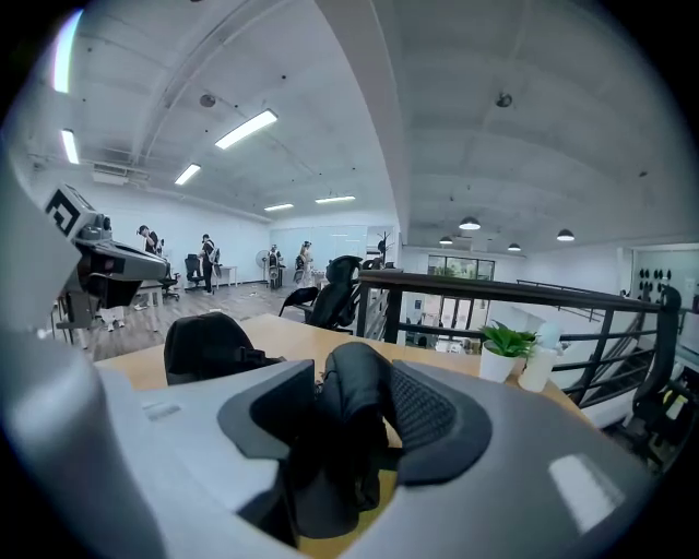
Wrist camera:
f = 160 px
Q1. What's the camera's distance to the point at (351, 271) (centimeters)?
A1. 95.9 cm or so.

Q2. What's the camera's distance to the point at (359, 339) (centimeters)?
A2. 67.0 cm or so.

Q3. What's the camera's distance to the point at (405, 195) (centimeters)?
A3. 242.0 cm or so.

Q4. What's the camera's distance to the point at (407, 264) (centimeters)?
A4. 723.1 cm or so.

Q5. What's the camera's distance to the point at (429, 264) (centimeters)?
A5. 694.2 cm or so.

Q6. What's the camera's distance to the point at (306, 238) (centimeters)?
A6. 553.4 cm or so.

